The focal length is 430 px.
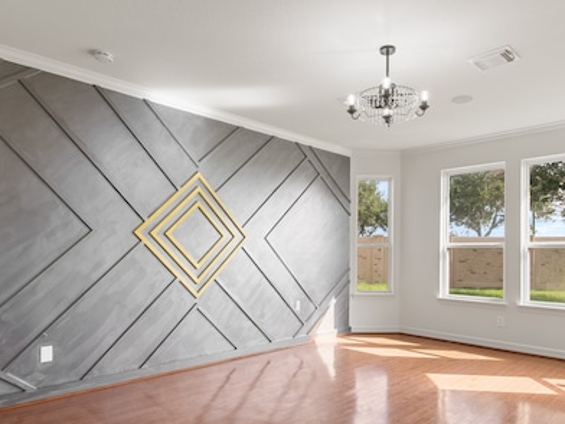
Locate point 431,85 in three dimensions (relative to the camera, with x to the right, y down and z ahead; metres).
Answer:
(1.39, -1.16, 4.01)

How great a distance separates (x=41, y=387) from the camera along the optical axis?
3.58 metres

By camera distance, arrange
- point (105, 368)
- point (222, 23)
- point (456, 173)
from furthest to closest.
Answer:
point (456, 173) → point (105, 368) → point (222, 23)

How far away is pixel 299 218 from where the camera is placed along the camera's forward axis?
18.8 ft

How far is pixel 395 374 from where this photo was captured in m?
4.15

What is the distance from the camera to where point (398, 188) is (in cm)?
650

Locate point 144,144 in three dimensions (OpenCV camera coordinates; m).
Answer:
(-1.30, -0.63, 4.40)

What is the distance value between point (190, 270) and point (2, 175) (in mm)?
1808

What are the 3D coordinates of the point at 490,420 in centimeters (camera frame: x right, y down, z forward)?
(152, 152, 291)

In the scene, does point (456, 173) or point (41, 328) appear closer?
point (41, 328)

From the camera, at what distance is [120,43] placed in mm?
3546

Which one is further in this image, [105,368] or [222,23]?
[105,368]

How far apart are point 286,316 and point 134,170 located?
8.29 ft

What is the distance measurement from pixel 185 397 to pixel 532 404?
286 cm

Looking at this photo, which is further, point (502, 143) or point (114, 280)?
point (502, 143)

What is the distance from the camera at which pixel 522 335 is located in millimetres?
5029

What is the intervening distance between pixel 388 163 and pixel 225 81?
3.25 m

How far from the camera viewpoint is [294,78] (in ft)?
13.2

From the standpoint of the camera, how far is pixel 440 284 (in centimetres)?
592

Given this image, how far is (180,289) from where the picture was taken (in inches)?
178

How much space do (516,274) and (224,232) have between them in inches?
144

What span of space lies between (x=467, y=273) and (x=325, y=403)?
10.9 feet

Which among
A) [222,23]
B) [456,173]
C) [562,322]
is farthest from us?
[456,173]
